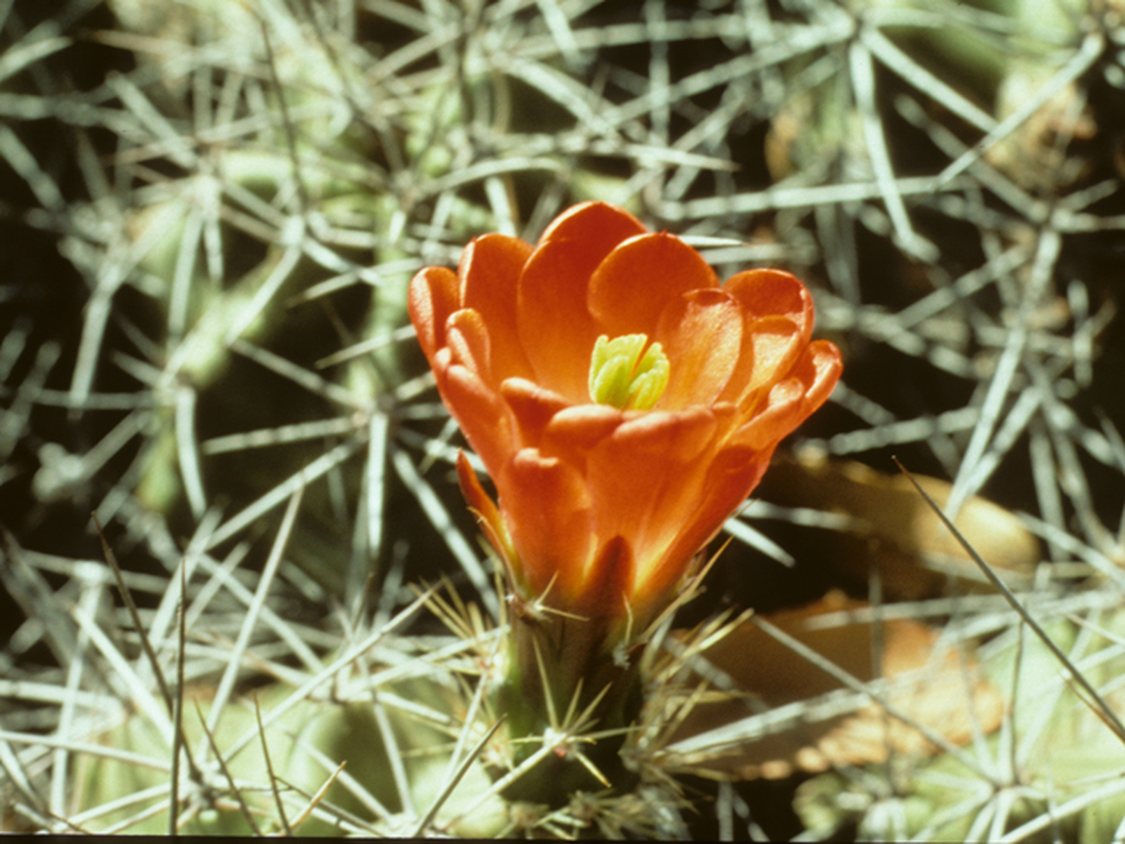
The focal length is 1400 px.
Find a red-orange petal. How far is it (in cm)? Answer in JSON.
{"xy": [649, 477], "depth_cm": 13.4}
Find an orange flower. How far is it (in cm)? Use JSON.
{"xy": [614, 400], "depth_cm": 14.2}
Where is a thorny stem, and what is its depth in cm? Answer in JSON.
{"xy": [568, 702], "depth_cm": 15.3}
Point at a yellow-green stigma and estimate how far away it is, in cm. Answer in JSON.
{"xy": [628, 371], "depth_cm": 14.2}
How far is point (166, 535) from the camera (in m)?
0.220
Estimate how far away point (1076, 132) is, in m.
0.213
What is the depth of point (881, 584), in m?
0.223
